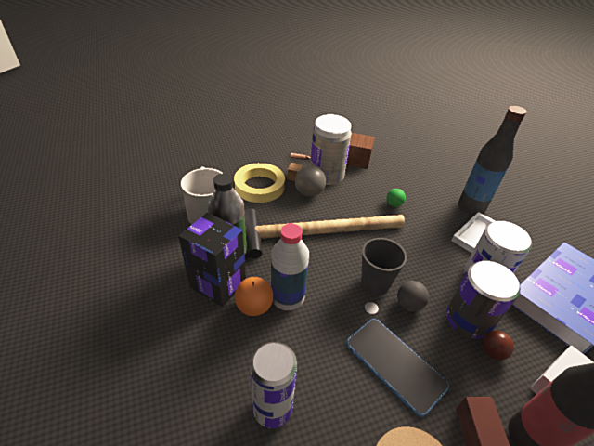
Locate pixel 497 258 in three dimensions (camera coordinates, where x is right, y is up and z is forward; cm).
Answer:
(32.6, -5.8, 63.4)

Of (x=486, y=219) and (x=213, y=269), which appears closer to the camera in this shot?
(x=213, y=269)

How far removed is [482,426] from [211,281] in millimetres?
417

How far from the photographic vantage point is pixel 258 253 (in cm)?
71.2

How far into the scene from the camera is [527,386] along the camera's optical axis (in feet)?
1.872

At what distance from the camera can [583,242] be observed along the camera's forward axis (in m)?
0.795

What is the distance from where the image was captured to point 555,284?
0.669m

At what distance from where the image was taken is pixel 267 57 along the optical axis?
1.421 metres

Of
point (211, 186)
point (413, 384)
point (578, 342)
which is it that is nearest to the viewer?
point (413, 384)

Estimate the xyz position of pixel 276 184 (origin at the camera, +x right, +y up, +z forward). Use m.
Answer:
(-0.045, 0.083, 0.846)

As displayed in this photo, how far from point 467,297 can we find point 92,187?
0.769 meters

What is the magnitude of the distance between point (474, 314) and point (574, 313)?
18.7cm

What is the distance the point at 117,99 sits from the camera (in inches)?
44.66

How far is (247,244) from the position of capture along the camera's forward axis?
722mm

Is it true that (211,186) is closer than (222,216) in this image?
No

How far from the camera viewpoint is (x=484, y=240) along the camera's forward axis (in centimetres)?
64.5

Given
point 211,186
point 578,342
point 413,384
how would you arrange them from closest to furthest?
point 413,384 → point 578,342 → point 211,186

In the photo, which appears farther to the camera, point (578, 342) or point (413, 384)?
point (578, 342)

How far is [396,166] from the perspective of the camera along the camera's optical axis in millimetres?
958

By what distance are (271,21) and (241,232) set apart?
4.696 feet

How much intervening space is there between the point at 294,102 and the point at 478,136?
533 millimetres

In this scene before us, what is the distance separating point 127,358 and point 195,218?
281 millimetres

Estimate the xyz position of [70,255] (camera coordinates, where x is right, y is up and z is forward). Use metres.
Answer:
(-0.410, -0.059, 0.705)
